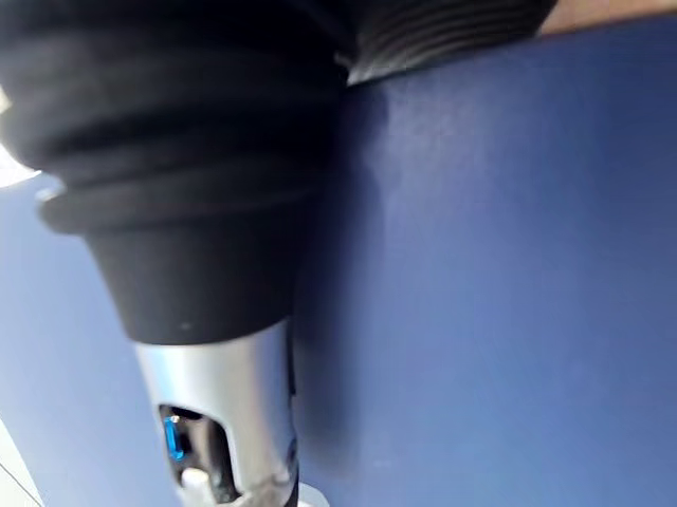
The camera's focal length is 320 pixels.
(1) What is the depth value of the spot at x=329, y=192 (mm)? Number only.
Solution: 118
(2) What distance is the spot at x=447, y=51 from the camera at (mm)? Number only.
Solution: 107
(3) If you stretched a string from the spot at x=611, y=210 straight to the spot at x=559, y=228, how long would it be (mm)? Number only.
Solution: 14
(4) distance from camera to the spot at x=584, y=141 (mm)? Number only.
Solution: 91
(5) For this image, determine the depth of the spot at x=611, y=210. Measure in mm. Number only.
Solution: 94
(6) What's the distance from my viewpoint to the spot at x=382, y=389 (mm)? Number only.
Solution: 135
